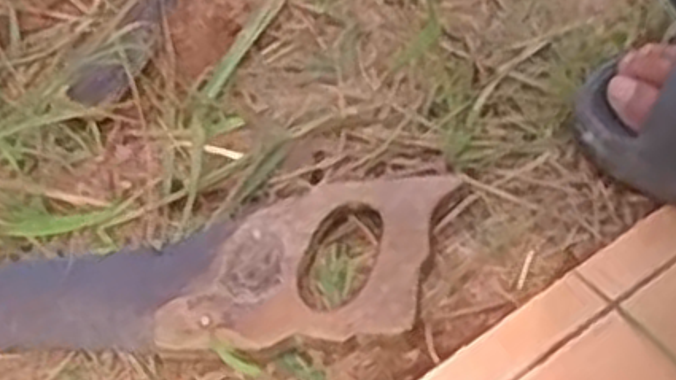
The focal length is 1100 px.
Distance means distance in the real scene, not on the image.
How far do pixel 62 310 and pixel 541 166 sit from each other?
284 millimetres

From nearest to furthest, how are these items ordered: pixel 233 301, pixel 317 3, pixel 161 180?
1. pixel 233 301
2. pixel 161 180
3. pixel 317 3

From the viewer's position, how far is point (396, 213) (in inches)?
24.11

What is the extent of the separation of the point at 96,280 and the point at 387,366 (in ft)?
0.557

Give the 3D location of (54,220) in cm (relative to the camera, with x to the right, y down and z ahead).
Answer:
(-16.3, 1.8, 63.4)

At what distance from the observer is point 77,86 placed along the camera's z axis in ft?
2.266

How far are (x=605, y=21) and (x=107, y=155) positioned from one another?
0.326m

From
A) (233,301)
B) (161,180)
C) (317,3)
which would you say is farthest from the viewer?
(317,3)

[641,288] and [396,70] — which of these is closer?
[641,288]

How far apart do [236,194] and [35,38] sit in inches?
7.70

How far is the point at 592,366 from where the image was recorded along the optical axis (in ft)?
1.842

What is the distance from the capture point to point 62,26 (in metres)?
0.739

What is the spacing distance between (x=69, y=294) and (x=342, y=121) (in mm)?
191

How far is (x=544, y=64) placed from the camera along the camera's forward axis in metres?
0.698

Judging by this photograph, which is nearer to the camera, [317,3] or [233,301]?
[233,301]

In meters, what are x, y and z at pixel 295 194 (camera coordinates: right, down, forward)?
(-0.025, 0.003, 0.636)

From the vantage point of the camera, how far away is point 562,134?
65.8 cm

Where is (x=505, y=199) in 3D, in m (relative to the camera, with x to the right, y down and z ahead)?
(0.095, 0.006, 0.629)

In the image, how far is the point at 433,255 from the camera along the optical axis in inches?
23.91

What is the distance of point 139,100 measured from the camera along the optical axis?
68.0 cm

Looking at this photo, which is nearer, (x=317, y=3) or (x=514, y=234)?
(x=514, y=234)

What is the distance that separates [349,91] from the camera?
2.251 ft

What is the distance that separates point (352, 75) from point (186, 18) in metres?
0.127
